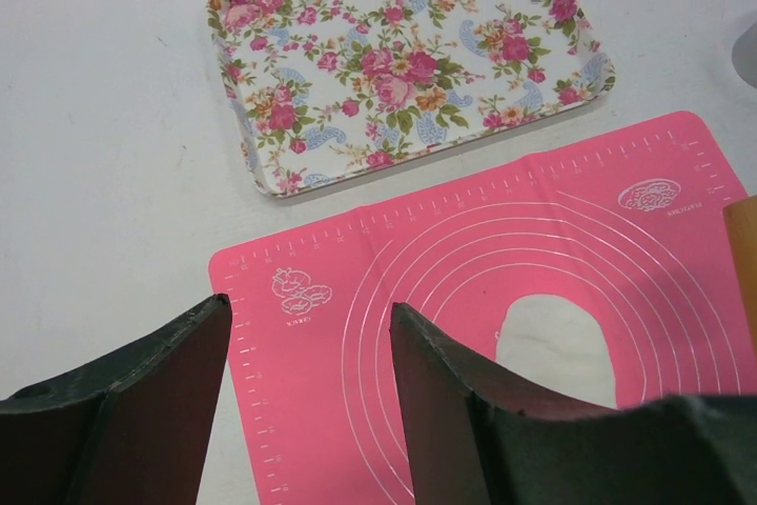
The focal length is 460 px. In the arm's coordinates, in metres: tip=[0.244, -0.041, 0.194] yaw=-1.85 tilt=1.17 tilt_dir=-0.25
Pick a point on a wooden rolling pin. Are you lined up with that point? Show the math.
Wooden rolling pin: pixel (748, 215)
Going straight down, the gripper lands at: (338, 353)
Gap right in the image ≈ 0.186 m
Gap up in the image ≈ 0.048 m
Image right, in the arm's axes = (cos(yaw), sin(yaw)) = (cos(-1.85), sin(-1.85)) = (-0.276, -0.961)
Image up, in the arm's axes = (-sin(yaw), cos(yaw)) = (0.961, -0.276)
Move = gap right · image right + gap up · image up = 0.186 · (-0.276, -0.961) + 0.048 · (0.961, -0.276) = (-0.005, -0.192) m
Target = tip + move = (0.244, -0.041) + (-0.005, -0.192) = (0.239, -0.233) m
Length of the move = √((-0.005)² + (-0.192)²) = 0.192 m
Lined up (within 0.02 m)? 0.192 ≥ 0.02, so no
